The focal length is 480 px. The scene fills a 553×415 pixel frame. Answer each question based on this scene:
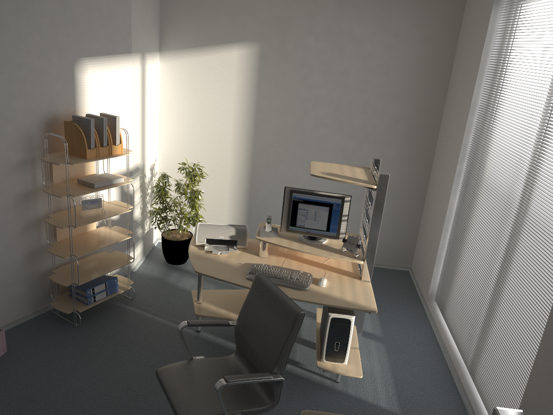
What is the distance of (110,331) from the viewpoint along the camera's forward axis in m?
3.92

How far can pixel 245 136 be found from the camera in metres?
5.21

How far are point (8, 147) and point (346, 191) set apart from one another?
10.8 feet

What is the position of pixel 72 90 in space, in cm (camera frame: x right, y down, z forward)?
(-163, -93, 382)

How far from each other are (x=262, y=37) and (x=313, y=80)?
2.23 ft

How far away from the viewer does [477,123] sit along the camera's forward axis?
4.16 metres

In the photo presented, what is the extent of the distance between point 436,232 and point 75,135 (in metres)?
3.40

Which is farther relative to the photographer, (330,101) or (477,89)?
(330,101)

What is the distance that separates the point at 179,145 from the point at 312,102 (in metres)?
1.53

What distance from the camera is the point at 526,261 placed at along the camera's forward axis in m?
3.01

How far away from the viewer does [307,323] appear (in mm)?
4300

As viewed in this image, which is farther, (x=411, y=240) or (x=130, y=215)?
(x=411, y=240)

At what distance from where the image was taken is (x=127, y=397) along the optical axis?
324cm

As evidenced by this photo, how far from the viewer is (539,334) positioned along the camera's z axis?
2.74 meters

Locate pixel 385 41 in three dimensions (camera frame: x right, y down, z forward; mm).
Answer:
(1093, -1660, 4788)

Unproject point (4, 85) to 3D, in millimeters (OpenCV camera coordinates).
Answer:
(-1903, -856, 3352)

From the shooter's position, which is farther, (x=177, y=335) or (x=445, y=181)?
(x=445, y=181)

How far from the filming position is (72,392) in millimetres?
3245

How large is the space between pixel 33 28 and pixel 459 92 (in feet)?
11.9

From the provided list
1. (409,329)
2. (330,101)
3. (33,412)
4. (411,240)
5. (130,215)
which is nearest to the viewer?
(33,412)

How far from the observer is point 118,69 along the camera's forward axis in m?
4.16

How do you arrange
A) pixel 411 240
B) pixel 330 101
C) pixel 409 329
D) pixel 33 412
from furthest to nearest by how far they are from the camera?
pixel 411 240 → pixel 330 101 → pixel 409 329 → pixel 33 412

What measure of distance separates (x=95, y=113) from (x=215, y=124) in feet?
4.70
